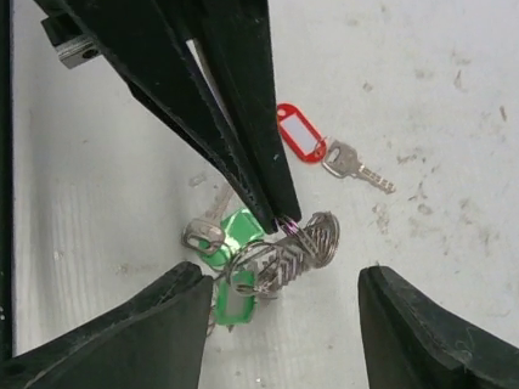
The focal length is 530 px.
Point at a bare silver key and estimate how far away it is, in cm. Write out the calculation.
Position in the image: (340, 161)
Edges: (327, 153), (394, 187)
Size in the image = sqrt((394 - 327)^2 + (187 - 153)^2) = 75 px
Actual size ≈ 5.2 cm
Depth = focal length * actual size / size in the image = 530 * 5.2 / 75 = 36.7 cm
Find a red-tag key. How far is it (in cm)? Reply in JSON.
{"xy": [302, 136], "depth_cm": 36.1}
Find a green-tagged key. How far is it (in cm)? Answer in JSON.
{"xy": [241, 227], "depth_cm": 33.0}
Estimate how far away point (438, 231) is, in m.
0.359
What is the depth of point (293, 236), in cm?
18.9
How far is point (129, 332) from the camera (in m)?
0.091
